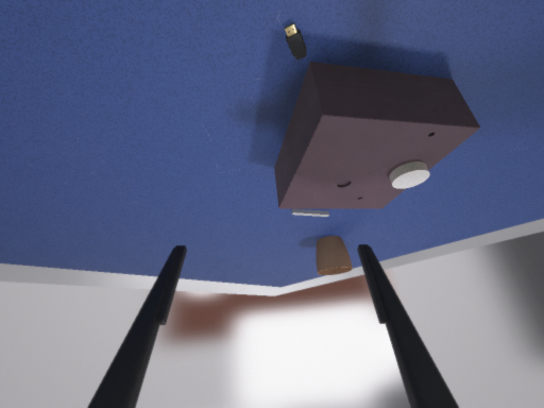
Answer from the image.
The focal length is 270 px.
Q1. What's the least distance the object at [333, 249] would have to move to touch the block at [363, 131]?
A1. around 26.7 cm

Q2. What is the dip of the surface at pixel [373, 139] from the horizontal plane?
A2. around 0 deg

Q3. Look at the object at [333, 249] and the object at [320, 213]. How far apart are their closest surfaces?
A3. around 13.5 cm

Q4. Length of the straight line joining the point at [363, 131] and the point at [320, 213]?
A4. around 29.5 cm

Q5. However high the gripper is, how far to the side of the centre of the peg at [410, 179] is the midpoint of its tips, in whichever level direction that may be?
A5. around 19.6 cm

